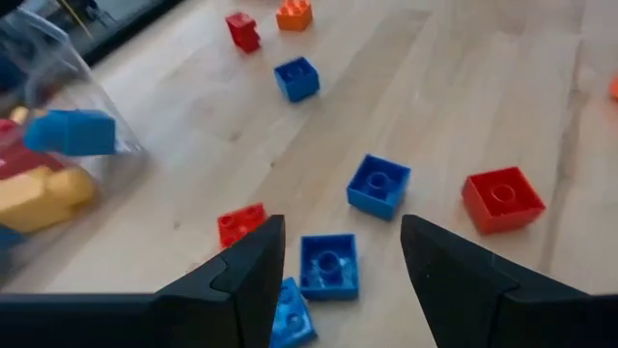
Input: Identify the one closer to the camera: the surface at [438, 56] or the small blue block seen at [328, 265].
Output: small blue block seen at [328, 265]
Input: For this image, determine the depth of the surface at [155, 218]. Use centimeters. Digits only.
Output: 23.6
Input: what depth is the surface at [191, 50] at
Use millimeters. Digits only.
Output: 373
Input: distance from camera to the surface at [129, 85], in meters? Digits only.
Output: 0.348
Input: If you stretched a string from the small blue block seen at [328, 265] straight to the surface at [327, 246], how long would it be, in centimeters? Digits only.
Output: 1.1
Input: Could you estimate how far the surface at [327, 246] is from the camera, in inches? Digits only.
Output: 7.2
